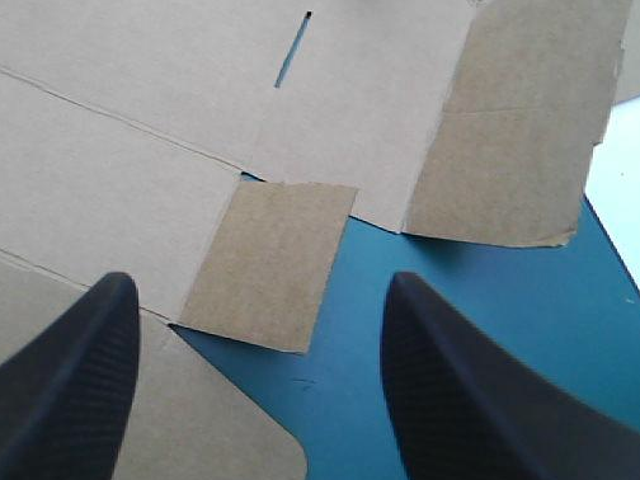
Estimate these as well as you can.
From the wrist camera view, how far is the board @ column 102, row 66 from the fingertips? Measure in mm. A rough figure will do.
Approximately 307 mm.
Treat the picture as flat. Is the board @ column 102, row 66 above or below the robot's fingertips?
Above.
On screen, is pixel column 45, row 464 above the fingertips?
No.
